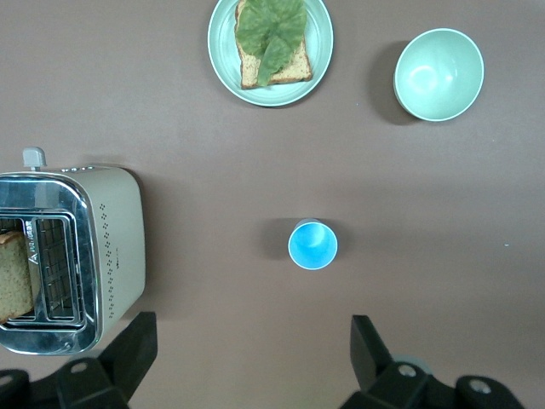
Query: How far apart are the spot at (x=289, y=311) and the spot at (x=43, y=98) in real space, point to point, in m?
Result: 0.581 m
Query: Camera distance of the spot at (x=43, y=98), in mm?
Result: 565 mm
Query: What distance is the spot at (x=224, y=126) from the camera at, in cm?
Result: 57.0 cm
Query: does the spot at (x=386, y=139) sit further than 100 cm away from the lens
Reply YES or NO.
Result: NO
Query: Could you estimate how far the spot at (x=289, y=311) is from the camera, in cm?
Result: 62.8 cm
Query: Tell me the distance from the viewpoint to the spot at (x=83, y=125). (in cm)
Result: 57.2 cm
